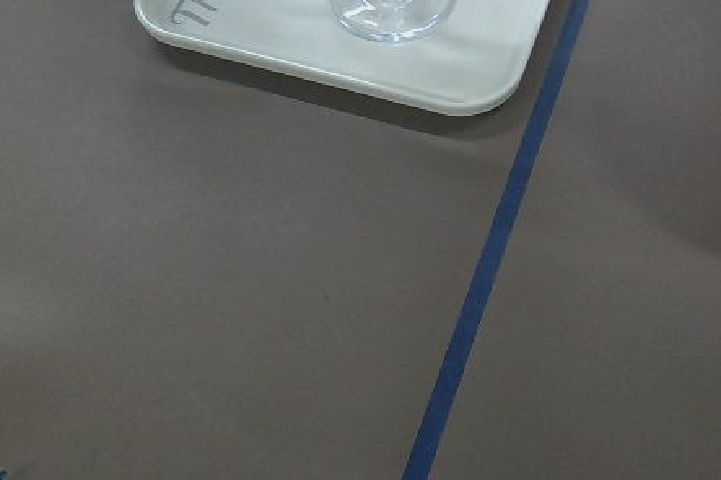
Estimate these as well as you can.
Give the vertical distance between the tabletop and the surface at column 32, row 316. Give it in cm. 0.0 cm.
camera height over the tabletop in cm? 31.1 cm.
